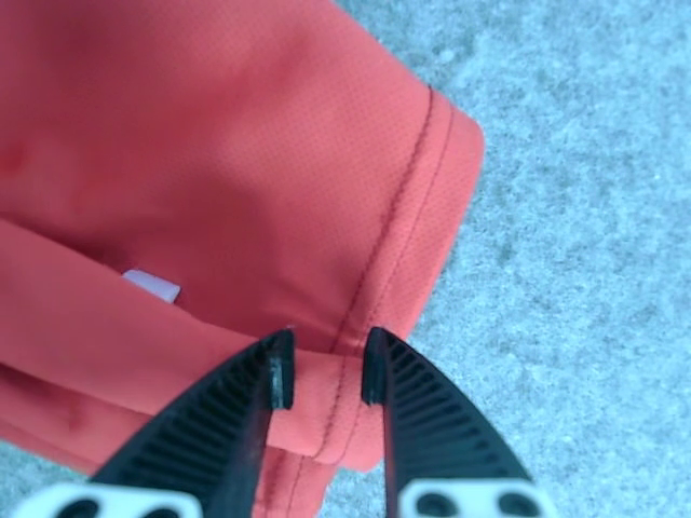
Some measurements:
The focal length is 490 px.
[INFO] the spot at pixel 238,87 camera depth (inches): 5.1
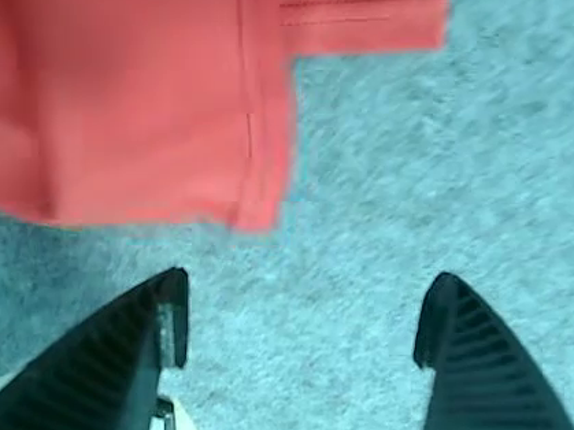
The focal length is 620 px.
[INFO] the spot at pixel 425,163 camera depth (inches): 9.2
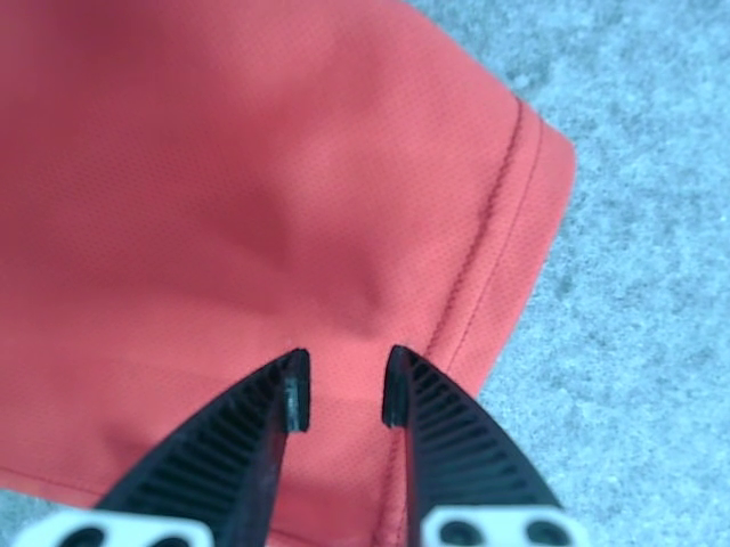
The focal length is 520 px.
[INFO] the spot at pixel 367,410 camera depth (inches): 6.0
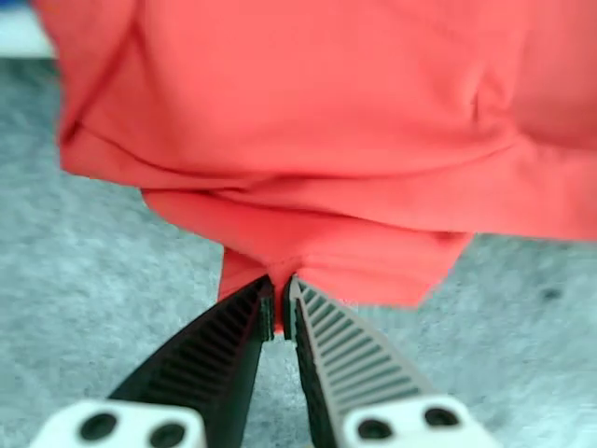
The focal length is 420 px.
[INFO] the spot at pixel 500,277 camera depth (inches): 6.8
